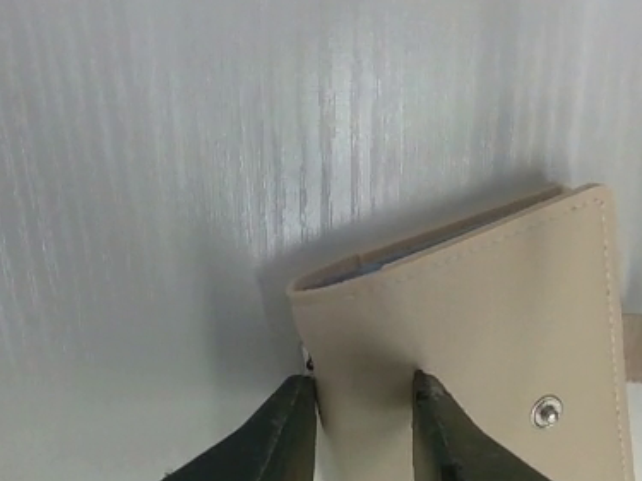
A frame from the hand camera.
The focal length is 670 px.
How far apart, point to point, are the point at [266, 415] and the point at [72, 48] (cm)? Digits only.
7.2
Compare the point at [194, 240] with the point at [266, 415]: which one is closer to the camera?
point at [266, 415]
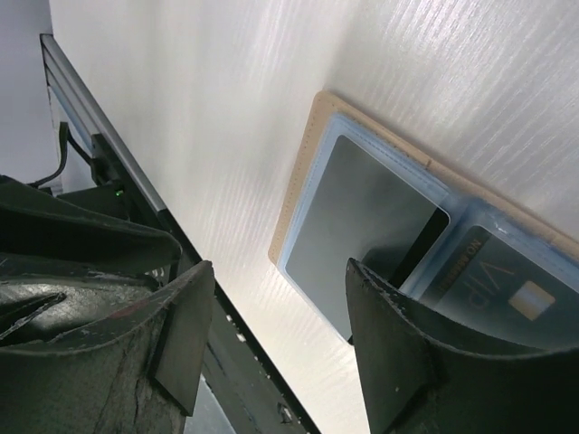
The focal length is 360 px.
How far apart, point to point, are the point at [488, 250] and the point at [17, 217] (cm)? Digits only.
17.5
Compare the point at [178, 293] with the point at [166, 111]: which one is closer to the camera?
point at [178, 293]
